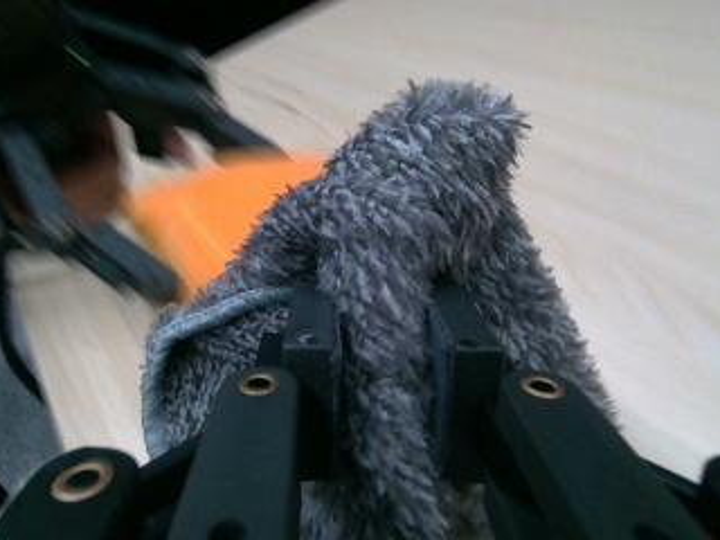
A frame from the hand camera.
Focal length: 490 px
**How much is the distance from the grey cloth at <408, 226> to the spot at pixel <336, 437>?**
0.036 meters

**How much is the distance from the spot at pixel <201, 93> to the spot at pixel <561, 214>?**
0.187 meters

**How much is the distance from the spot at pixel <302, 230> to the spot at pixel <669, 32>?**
0.395 meters

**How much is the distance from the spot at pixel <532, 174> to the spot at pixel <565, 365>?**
0.212 meters

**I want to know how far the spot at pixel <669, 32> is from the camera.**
0.365 meters

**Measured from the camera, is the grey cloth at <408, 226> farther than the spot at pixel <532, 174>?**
no

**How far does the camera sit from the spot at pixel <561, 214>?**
0.262 meters

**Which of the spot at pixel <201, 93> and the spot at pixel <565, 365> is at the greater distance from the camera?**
the spot at pixel <201, 93>

